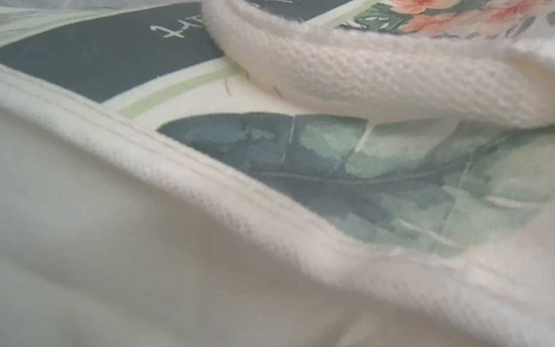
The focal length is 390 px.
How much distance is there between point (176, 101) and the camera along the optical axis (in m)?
0.12

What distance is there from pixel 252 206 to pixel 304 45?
4.9 centimetres

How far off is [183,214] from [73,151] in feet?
0.12

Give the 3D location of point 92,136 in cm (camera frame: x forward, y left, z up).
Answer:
(10.2, 4.4, 0.9)

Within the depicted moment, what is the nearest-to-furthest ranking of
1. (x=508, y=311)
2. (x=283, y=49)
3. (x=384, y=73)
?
(x=508, y=311) → (x=384, y=73) → (x=283, y=49)

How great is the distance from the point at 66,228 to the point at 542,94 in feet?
0.40

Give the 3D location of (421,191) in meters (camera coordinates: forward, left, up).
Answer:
(0.083, -0.032, -0.004)

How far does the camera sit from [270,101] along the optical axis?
11.7 centimetres

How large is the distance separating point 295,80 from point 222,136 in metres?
0.03

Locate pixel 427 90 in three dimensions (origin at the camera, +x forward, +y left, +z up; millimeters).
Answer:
(87, -35, 18)

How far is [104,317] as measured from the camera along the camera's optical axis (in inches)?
5.01

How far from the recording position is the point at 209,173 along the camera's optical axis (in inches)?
3.59

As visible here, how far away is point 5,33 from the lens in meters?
0.15

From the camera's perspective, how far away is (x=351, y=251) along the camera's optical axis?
0.08 m

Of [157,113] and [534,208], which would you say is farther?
[157,113]

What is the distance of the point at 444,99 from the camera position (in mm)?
85

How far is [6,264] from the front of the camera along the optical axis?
13.4cm

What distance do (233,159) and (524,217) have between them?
0.07 m

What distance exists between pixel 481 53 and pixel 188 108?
0.261 feet

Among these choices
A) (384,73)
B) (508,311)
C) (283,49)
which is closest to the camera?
(508,311)

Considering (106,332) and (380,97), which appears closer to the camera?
(380,97)

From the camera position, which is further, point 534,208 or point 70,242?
point 70,242

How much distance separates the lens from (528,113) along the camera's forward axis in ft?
0.24
